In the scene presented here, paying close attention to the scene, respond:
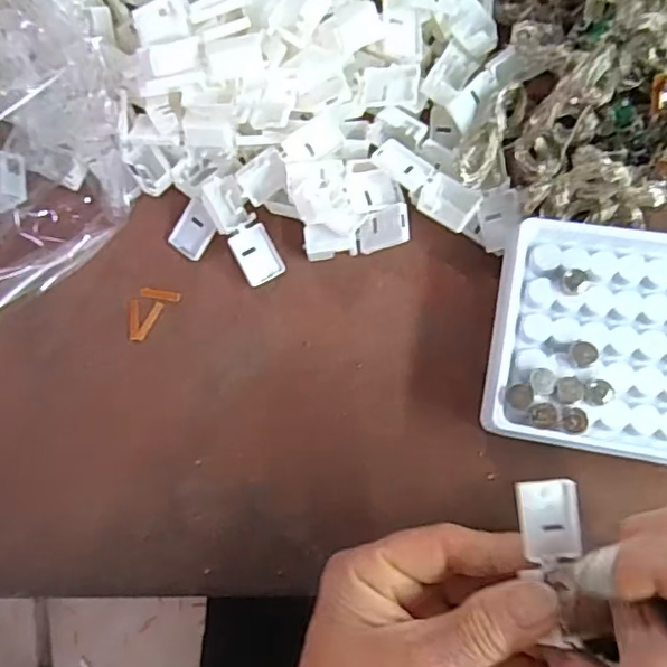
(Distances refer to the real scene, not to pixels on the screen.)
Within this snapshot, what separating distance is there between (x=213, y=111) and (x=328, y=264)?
9.2 cm

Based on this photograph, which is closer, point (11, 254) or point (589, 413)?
point (589, 413)

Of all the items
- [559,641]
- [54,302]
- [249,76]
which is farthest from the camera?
[54,302]

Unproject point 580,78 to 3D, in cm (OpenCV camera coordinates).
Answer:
(10.8, -11.1, 29.0)

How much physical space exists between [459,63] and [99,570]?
308mm

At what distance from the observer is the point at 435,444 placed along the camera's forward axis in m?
0.30

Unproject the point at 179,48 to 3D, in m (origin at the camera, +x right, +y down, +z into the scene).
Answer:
(-0.071, -0.131, 0.296)

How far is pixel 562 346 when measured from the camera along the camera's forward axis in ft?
0.91

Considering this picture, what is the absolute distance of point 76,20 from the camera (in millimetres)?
323

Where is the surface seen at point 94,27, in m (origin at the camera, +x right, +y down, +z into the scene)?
(-0.124, -0.159, 0.331)

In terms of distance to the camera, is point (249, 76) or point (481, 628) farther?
point (249, 76)

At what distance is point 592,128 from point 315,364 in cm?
17.6

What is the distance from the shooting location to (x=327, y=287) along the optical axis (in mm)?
327

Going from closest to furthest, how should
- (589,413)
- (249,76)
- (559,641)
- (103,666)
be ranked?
1. (559,641)
2. (589,413)
3. (249,76)
4. (103,666)

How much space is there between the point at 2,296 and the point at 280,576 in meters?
0.19

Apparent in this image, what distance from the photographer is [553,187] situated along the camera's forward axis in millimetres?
295

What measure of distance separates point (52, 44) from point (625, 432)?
1.090ft

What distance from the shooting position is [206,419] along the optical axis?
31.9 cm

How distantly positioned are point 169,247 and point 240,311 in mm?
52

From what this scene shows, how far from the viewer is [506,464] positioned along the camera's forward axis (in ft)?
0.97

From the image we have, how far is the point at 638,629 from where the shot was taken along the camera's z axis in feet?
0.64

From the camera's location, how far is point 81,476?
31.7 cm
